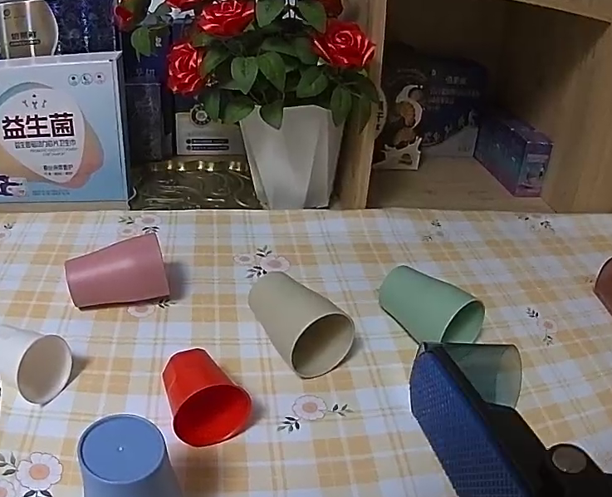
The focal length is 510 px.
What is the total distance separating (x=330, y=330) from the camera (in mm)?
505

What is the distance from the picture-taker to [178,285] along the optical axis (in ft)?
1.913

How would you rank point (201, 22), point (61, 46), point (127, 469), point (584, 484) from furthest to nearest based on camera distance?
point (61, 46)
point (201, 22)
point (127, 469)
point (584, 484)

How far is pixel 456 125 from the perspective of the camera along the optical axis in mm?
1032

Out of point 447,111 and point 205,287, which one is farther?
point 447,111

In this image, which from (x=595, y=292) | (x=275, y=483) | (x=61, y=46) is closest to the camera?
(x=275, y=483)

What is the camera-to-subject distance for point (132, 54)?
2.644ft

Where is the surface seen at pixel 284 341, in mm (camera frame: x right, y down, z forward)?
(-18, 85, 461)

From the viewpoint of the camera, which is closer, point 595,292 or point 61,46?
point 595,292

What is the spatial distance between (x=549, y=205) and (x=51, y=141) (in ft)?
2.951

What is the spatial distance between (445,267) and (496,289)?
0.254ft

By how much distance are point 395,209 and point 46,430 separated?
23.05 inches

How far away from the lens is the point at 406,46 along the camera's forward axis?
94.7 cm

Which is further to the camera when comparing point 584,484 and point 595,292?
point 595,292

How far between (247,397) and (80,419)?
15.0cm

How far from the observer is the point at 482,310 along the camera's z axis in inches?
20.22

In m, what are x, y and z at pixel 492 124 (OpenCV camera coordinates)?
(0.396, -0.245, 0.992)

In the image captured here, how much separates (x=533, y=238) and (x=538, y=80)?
0.356 metres

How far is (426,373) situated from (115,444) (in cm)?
23.3

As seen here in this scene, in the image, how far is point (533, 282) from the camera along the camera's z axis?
65.4 cm

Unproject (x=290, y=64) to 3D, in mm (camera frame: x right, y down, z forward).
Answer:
(-14, -223, 596)

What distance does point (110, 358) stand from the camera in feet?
1.542

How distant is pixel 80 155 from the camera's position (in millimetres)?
741
